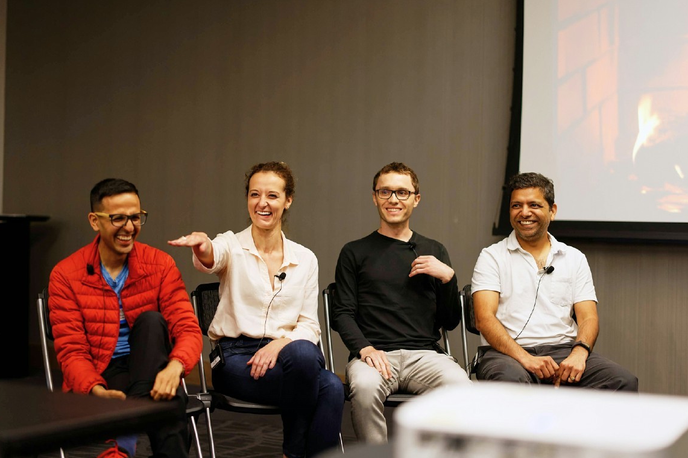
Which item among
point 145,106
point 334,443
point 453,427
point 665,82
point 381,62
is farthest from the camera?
point 145,106

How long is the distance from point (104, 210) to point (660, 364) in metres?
2.58

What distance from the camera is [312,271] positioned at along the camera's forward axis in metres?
3.26

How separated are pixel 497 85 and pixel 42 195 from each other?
3.53 metres

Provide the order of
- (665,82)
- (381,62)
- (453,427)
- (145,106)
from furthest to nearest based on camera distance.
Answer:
(145,106) > (381,62) > (665,82) > (453,427)

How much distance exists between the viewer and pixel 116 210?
9.90 feet

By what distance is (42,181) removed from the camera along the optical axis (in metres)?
6.09

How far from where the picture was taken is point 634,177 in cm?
386

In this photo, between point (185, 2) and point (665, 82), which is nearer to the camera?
point (665, 82)

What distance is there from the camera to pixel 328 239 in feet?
15.8

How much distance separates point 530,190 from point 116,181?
62.8 inches

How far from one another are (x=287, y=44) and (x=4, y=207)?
9.11 ft

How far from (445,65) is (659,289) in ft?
5.08

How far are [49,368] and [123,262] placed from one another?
463mm

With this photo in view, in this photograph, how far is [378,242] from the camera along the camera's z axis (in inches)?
135

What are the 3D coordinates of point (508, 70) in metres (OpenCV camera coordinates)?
(0.83, -0.80, 4.23)

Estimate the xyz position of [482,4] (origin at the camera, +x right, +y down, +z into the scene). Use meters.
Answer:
(0.71, -1.15, 4.30)

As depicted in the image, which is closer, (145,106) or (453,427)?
(453,427)

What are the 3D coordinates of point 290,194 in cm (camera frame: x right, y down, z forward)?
(-21, -14, 333)

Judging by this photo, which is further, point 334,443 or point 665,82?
point 665,82

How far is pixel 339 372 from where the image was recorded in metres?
4.84

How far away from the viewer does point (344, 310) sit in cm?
332

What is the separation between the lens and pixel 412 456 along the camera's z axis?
3.58 ft
